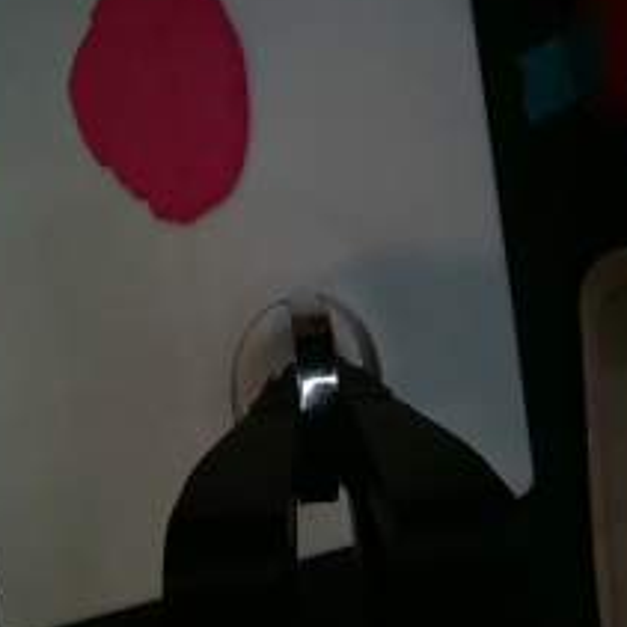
Operator: Say the depth of the point at (622,521).
Robot: 24.1 centimeters
Operator: Judging by depth only, is the point at (215,583) nearer to the viewer than the point at (182,158)? (yes/no)
Robot: yes
Operator: Pick the nearer of the point at (601,438) and the point at (69,46).
Robot: the point at (69,46)
Operator: The point at (494,251) is how far from the point at (215,583)?
Robot: 18.4 centimeters
